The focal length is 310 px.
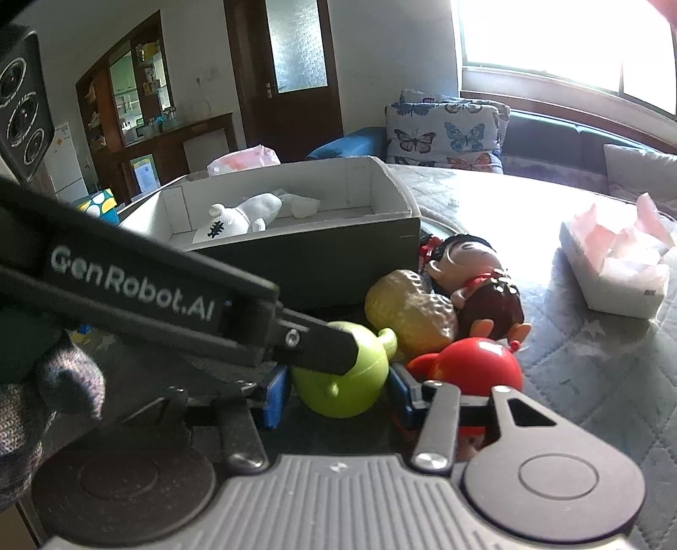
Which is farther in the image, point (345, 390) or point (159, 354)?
point (159, 354)

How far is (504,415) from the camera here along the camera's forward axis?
0.231 feet

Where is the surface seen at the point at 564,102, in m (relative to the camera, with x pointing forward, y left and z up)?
(1.569, -1.698, 1.433)

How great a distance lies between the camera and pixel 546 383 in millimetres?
160

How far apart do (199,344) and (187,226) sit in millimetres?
381

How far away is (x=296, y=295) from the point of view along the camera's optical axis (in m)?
0.24

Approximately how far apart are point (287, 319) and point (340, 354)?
32mm

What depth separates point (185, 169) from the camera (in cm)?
271.3

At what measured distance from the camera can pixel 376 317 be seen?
0.20 meters

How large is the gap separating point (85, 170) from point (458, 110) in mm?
4578

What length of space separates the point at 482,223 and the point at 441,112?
1.36 metres

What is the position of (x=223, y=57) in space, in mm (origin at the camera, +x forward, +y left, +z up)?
(1897, 931, 1913)

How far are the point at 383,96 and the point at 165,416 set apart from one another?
6.896 ft

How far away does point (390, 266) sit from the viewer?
0.23 meters

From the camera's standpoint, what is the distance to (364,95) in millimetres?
1747

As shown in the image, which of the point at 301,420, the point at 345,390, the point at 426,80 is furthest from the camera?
the point at 426,80

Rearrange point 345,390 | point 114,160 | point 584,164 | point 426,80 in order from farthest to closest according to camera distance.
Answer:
point 114,160 > point 426,80 > point 584,164 > point 345,390

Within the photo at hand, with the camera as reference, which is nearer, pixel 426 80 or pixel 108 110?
pixel 426 80

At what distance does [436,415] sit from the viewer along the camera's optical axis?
0.08 metres

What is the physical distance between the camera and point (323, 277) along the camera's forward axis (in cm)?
22.8

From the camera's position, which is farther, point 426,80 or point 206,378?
point 426,80

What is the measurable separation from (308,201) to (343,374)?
0.881 feet

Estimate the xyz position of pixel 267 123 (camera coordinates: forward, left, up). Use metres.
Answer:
(2.328, 0.593, 1.420)
